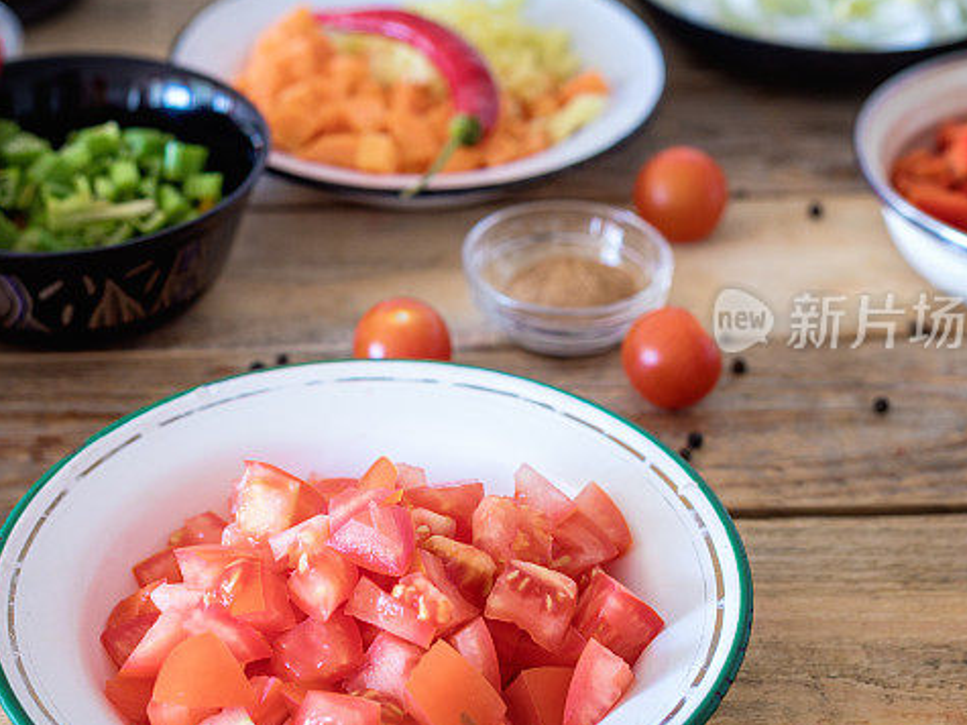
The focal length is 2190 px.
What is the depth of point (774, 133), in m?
0.953
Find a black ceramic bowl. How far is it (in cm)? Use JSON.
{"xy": [799, 53], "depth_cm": 93.0}
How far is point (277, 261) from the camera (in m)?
0.884
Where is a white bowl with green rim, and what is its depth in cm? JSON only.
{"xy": [345, 434], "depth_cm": 72.9}
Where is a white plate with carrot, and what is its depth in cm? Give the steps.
Location: (428, 72)
Edges: (172, 56), (660, 84)
Size in the image = √((660 − 172)² + (84 − 56)²) = 489 px
Physical size ≈ 20.6 cm
Depth = focal length × physical size ÷ size in the image = 2190 × 20.6 ÷ 489 = 92.3 cm
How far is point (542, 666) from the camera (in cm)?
66.5
